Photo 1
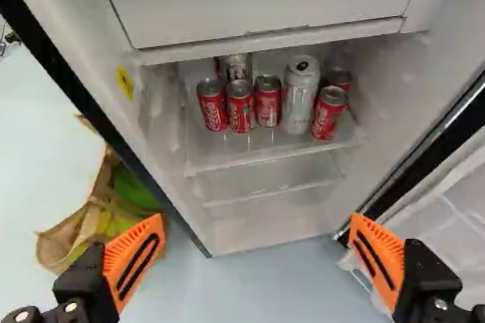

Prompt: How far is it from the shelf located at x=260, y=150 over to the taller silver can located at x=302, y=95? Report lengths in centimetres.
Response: About 13.3 cm.

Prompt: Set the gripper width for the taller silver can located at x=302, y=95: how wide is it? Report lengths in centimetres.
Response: About 6.2 cm.

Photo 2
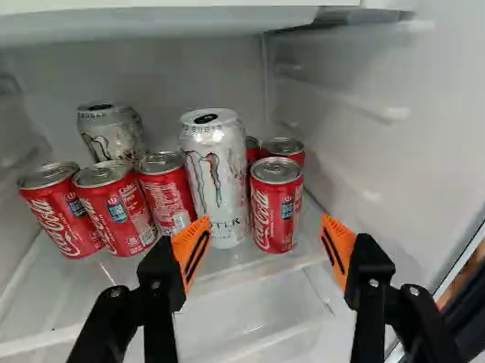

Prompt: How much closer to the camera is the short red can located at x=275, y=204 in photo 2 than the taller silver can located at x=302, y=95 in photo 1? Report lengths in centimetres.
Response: 22.1 cm.

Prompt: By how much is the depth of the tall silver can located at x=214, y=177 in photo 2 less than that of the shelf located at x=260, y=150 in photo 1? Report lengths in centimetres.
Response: 27.8 cm.

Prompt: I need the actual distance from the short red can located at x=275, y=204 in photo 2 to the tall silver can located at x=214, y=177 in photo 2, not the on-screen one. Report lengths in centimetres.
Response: About 6.6 cm.

